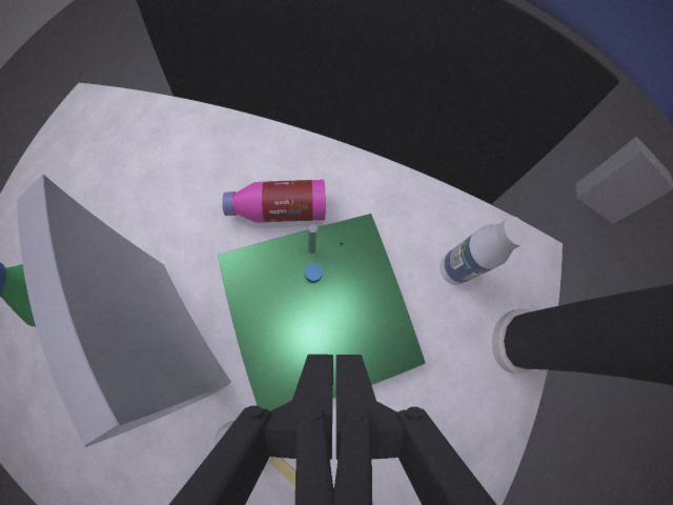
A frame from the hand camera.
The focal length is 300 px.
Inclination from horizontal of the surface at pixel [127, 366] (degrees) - 90°
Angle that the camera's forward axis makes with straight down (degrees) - 19°
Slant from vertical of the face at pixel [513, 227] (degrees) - 90°
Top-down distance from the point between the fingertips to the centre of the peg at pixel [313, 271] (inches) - 3.5 in
